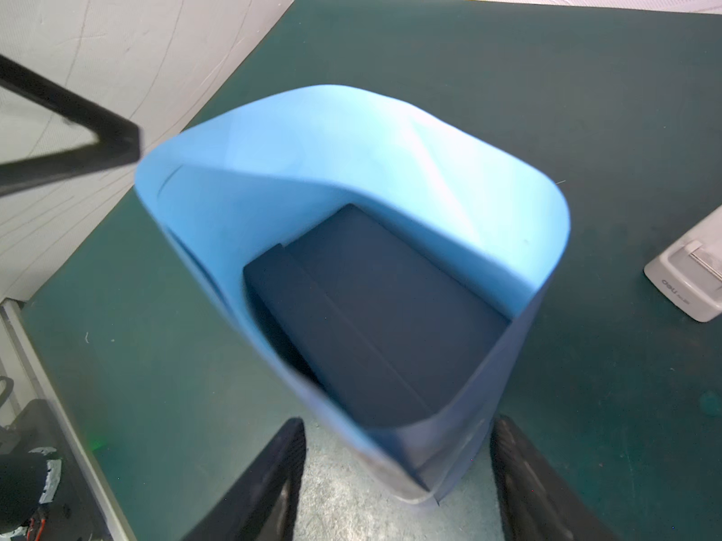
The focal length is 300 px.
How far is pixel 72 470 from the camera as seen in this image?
1.143 feet

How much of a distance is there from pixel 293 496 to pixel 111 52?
64.7 cm

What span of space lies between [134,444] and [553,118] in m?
0.542

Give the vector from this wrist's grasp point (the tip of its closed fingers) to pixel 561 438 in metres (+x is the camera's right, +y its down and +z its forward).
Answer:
(0.133, 0.065, 0.110)

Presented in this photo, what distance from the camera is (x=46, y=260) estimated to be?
530 millimetres

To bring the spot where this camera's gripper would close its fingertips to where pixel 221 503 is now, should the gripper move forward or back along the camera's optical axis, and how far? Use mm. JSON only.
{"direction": "back", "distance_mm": 33}

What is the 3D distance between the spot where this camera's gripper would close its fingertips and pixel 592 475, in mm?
193

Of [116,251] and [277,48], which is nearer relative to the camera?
[116,251]

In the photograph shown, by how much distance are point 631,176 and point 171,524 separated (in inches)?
19.93

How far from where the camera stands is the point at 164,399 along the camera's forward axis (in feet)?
1.149

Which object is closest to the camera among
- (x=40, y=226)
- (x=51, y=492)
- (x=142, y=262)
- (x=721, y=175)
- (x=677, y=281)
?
(x=677, y=281)

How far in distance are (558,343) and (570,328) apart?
15 millimetres

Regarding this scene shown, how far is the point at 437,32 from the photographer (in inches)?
16.87

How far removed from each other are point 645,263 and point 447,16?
42.4cm

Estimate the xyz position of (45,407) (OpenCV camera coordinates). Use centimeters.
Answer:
(-36.4, 14.8, 40.5)

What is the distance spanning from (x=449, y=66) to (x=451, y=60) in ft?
0.037

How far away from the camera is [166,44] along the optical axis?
1.739ft

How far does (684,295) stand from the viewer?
196 mm

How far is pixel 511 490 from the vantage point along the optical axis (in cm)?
7.2

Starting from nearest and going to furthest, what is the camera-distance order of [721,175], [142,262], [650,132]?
1. [721,175]
2. [650,132]
3. [142,262]

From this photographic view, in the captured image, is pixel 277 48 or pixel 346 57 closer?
pixel 346 57

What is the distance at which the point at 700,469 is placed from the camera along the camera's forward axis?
17.1 cm

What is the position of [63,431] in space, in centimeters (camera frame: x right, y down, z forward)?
(-32.5, 16.6, 38.2)

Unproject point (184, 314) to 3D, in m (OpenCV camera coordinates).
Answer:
(-0.205, 0.048, 0.388)

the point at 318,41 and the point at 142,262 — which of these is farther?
the point at 318,41

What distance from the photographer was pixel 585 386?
0.210m

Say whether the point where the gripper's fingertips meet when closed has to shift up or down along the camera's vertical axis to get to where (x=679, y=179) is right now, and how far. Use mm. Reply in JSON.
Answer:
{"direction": "up", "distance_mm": 122}
